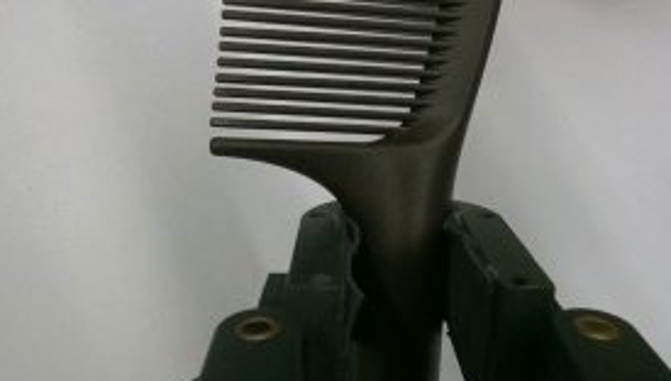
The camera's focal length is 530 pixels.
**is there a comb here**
yes

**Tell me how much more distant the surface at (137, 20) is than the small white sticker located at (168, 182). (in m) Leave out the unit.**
no small white sticker visible

